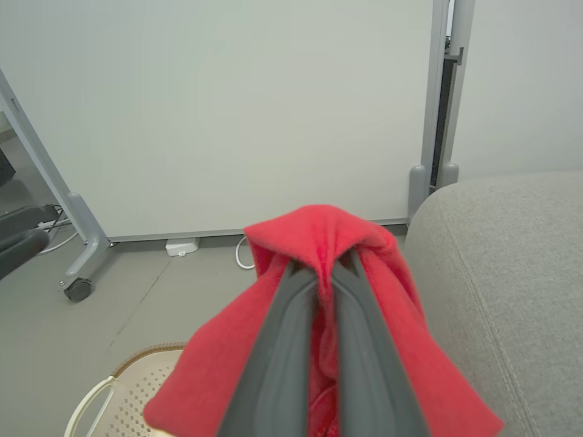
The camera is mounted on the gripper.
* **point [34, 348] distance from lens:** 75 cm.
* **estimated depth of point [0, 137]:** 258 cm.
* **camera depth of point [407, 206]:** 78 cm.
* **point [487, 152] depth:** 66 cm.
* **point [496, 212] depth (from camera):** 34 cm.
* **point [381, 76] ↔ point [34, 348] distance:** 103 cm.
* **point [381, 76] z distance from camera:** 61 cm.
